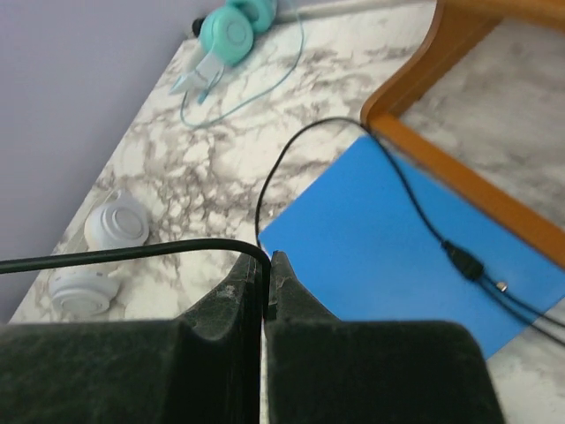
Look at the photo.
Operator: Depth of point <51, 111> from the viewer?
Robot: Approx. 64.5 cm.
Operator: Depth of point <59, 147> from the viewer?
Robot: Approx. 66.8 cm.
Operator: Depth of point <9, 246> from the viewer?
Robot: Approx. 64.6 cm.
Operator: Depth of point <255, 244> from the viewer?
Robot: Approx. 39.0 cm.
Operator: Depth of point <159, 98> from the viewer?
Robot: Approx. 68.8 cm.
